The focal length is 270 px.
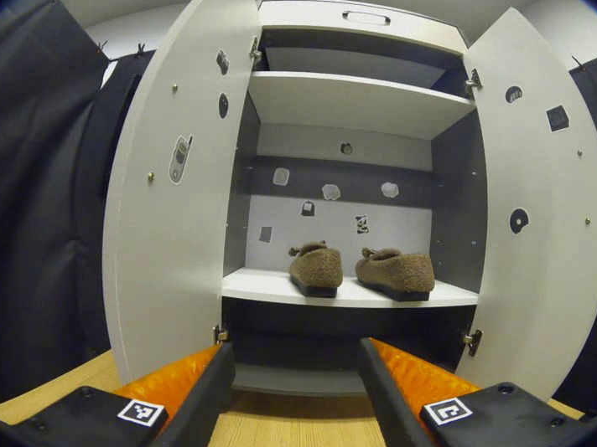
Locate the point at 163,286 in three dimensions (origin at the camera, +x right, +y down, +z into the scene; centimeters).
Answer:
(-14.7, 7.8, 25.7)

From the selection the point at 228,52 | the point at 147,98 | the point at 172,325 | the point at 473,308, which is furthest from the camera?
the point at 473,308

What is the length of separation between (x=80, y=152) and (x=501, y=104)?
147.9 cm

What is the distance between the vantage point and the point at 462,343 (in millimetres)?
466

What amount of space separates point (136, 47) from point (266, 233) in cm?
147.3

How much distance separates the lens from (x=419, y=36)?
459 millimetres

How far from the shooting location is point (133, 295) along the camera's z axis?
201 mm

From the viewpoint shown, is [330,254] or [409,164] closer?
[330,254]

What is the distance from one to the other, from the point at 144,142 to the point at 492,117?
62.6 centimetres

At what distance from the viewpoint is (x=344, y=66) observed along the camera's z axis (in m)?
0.654

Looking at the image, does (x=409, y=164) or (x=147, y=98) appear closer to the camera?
(x=147, y=98)

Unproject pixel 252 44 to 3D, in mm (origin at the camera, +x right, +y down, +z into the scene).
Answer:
(-96, -434, 446)

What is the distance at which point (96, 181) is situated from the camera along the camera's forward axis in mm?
926

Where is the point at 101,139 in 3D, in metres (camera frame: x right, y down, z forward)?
(-0.905, -0.444, 0.936)

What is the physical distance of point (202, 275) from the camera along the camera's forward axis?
374 mm

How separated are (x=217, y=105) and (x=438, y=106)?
498 mm

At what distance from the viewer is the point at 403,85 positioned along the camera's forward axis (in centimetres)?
48.2

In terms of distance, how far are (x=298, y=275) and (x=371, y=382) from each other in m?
0.395

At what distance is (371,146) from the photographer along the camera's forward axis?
76.8 centimetres

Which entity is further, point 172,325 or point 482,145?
point 482,145

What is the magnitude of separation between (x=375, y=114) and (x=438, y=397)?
27.54 inches

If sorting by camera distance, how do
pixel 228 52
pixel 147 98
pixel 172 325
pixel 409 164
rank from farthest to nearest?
pixel 409 164 → pixel 228 52 → pixel 172 325 → pixel 147 98

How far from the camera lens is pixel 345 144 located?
768 mm
